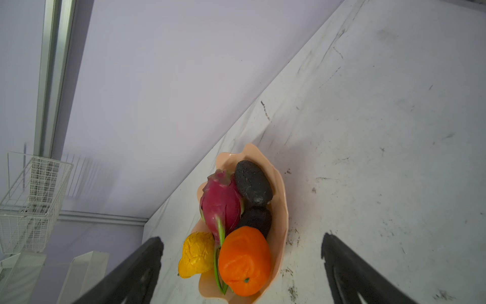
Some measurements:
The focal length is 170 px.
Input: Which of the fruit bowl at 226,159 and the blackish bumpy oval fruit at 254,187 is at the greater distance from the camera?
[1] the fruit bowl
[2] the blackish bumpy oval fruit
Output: 1
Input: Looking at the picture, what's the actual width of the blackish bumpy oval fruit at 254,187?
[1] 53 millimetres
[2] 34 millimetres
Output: 1
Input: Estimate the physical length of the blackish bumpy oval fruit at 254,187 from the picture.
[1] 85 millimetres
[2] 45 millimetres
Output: 1
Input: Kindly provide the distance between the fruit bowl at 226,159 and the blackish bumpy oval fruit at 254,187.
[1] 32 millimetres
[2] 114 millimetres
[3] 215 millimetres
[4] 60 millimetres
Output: 2
